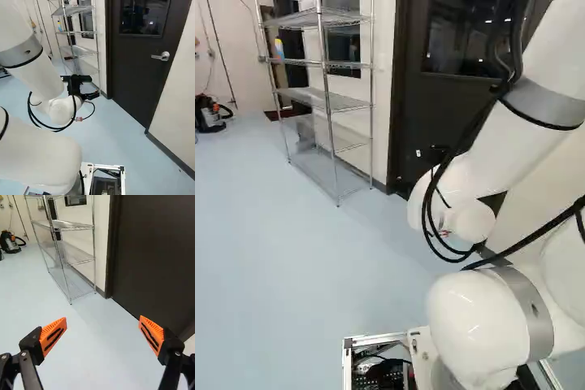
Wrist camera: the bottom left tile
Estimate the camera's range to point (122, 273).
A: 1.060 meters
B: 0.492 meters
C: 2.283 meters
A

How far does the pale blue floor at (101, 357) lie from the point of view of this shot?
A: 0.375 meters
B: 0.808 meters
B

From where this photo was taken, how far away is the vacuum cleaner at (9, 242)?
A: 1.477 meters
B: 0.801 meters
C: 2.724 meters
C

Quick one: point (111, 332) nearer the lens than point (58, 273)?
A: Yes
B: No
A

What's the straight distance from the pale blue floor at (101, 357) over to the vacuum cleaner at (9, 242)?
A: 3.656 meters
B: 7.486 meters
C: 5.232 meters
A

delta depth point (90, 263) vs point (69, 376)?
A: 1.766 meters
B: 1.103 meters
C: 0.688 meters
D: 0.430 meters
C

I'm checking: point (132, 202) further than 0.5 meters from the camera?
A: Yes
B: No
A

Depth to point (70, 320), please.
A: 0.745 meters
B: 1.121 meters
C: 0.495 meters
B

